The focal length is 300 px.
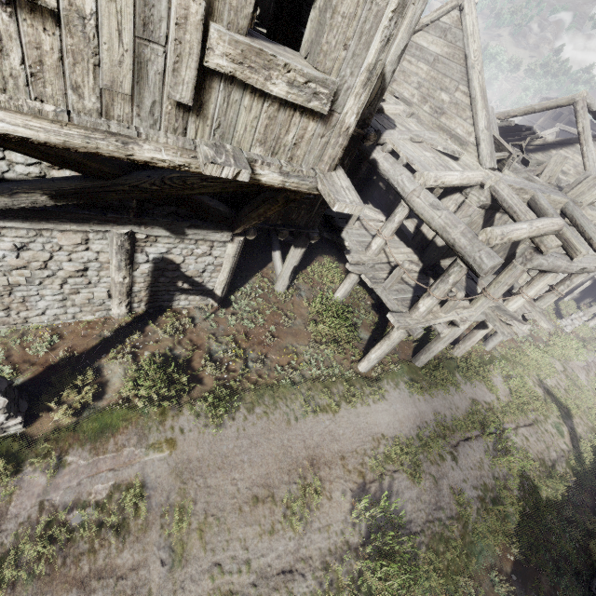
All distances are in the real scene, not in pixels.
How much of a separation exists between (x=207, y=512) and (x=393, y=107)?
12.7 metres

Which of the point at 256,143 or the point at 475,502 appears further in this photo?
the point at 475,502

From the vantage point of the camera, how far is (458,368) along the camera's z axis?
36.1ft

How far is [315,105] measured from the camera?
10.5 ft

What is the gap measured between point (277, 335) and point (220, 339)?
5.62 feet

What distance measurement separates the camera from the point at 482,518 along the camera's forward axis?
769 centimetres

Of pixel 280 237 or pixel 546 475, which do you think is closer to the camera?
pixel 280 237

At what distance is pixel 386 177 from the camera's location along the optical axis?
864 centimetres

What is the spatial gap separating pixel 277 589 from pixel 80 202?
285 inches

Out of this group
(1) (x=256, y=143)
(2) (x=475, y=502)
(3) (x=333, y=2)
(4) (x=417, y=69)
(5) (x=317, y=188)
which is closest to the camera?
(3) (x=333, y=2)

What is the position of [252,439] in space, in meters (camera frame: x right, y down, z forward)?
(-1.03, 3.21, 6.77)

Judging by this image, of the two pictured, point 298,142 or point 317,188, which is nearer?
point 298,142

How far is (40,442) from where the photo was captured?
5527 mm

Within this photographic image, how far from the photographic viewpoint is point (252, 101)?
120 inches

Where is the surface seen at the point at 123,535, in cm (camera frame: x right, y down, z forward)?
(-299, 406, 510)

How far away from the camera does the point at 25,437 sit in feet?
18.4

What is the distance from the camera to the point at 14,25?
2.09m

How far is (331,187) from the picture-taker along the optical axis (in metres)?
3.77

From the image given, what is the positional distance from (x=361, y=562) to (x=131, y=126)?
8.05m

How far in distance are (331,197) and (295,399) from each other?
18.8 feet

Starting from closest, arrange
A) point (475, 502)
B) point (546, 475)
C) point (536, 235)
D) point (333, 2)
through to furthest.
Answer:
point (333, 2), point (536, 235), point (475, 502), point (546, 475)

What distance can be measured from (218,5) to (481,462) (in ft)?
37.3

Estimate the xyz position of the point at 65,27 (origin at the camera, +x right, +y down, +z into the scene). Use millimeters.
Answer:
(-1675, -1950, 2148)
